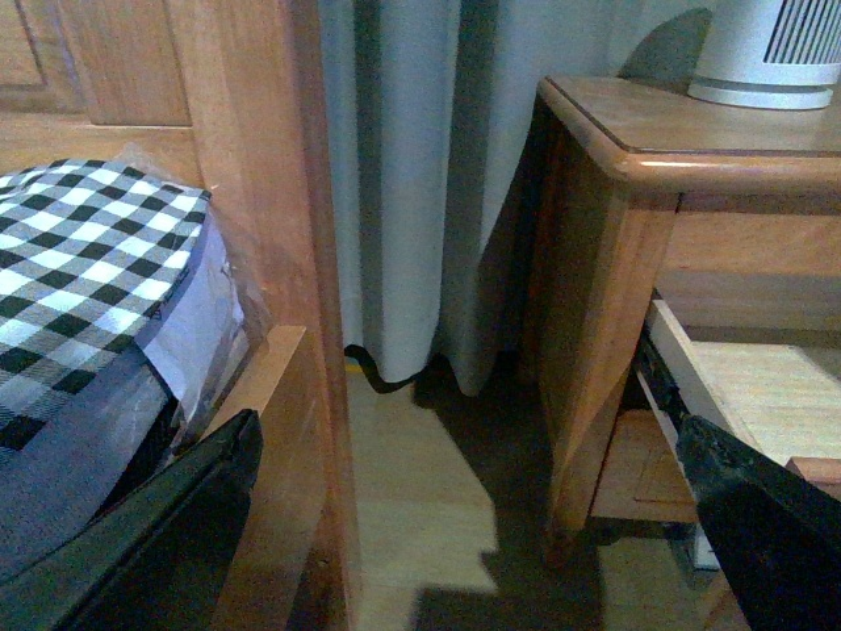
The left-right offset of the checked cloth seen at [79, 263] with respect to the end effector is 0.152 m to the left.
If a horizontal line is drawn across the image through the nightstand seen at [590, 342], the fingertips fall below it.
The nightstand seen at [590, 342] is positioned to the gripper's right.
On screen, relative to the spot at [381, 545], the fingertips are higher.
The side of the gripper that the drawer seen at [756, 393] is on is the right.
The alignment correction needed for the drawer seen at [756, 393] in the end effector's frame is 0.236 m to the right and 0.164 m down.
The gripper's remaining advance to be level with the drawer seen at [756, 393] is 0.224 m.
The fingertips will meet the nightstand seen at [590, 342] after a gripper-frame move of 0.137 m to the right, 0.169 m down and 0.301 m forward.
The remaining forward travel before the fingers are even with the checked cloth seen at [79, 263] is 0.125 m.
